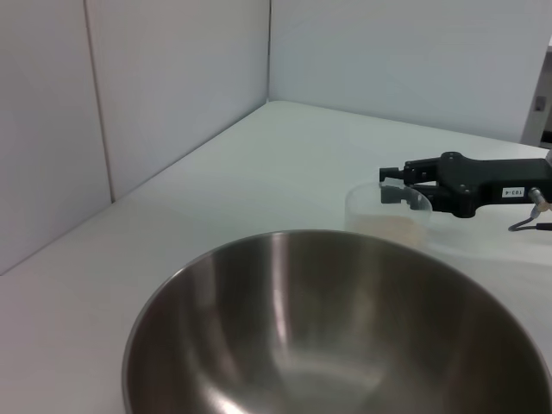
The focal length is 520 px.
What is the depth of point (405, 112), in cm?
80.4
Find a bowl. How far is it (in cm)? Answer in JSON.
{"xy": [305, 323], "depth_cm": 39.1}
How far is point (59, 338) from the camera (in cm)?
40.6
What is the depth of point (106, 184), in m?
0.56
